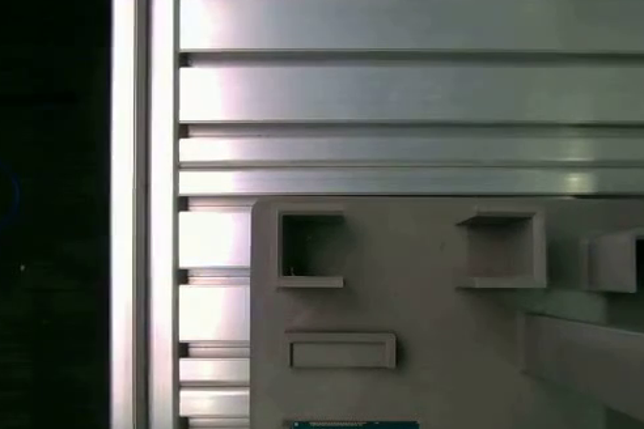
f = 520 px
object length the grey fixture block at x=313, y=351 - 5.5 centimeters.
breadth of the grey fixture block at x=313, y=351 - 1.8 centimeters.
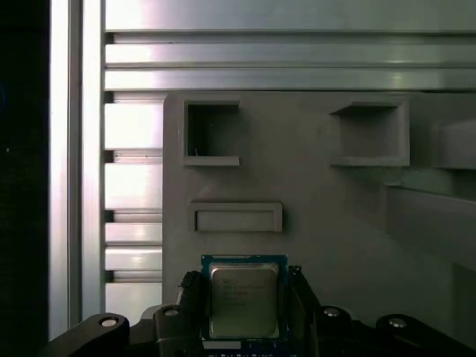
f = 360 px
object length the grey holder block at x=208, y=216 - 5.6 centimeters.
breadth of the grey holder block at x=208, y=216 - 1.8 centimeters.
